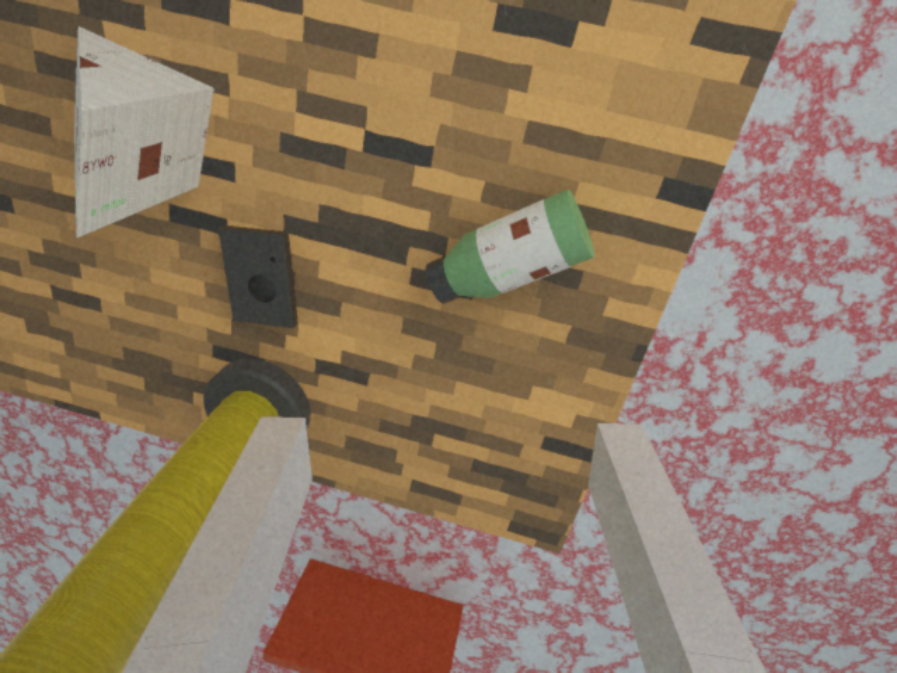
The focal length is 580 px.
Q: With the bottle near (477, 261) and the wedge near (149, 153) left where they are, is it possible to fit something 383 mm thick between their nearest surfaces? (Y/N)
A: N.
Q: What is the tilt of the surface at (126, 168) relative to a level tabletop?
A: 90 degrees.
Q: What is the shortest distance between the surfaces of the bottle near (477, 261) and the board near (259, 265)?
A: 109 mm.
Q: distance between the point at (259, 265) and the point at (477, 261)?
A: 173 mm.
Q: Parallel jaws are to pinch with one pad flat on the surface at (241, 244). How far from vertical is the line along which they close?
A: 0 degrees.
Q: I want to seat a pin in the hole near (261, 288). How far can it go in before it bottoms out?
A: 8 mm.
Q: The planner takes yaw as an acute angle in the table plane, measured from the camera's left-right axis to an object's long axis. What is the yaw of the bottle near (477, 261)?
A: 27 degrees.
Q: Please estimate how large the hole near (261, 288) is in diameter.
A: 23 mm.
